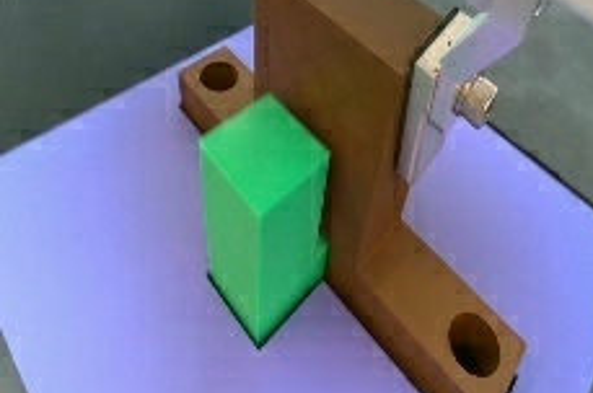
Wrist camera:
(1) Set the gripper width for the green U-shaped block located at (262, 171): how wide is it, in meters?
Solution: about 0.040m
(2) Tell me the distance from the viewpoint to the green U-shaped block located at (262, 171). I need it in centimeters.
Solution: about 12.1cm
